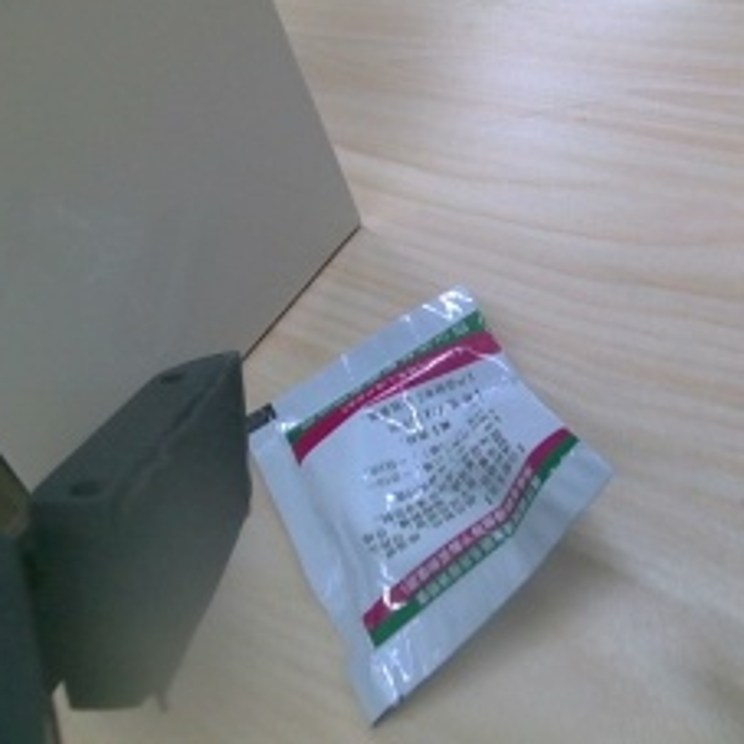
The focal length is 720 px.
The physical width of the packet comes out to 70 mm.
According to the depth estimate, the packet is 170 mm from the camera.
